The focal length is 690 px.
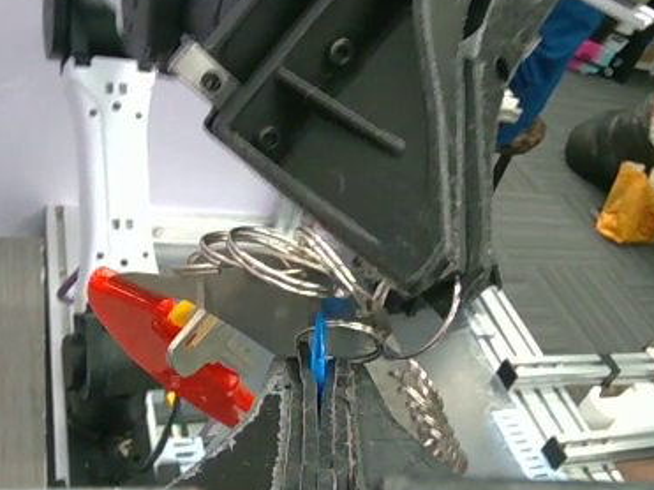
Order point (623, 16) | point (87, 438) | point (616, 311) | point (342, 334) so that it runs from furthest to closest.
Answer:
point (616, 311), point (623, 16), point (87, 438), point (342, 334)

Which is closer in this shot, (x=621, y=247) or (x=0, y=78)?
(x=0, y=78)

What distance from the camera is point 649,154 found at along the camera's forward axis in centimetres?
310.9

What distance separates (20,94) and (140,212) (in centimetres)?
27.3

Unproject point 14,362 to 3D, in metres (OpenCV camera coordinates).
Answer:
(-0.294, 0.111, 0.648)

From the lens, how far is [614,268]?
9.350 feet

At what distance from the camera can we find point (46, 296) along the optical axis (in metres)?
0.723

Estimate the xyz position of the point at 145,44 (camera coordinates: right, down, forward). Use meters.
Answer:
(-0.079, -0.087, 0.306)

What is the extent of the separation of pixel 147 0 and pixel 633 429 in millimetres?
753

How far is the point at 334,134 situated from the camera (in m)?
0.177

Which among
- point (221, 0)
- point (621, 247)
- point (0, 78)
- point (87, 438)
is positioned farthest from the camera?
point (621, 247)

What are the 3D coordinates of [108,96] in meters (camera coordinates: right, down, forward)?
(-0.165, -0.112, 0.531)

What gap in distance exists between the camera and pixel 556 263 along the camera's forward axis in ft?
8.949

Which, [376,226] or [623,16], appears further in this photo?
[623,16]

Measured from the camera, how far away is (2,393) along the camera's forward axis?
61.6 cm

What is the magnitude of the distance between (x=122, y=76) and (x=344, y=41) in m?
0.391

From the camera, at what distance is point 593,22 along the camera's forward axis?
1.421 m

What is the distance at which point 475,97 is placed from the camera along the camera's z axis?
170 millimetres

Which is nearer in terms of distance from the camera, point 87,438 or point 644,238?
point 87,438

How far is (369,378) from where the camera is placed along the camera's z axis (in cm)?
12.6

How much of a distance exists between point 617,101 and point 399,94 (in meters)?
4.905

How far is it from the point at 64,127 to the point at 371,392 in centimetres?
71.9

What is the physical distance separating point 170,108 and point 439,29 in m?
0.659
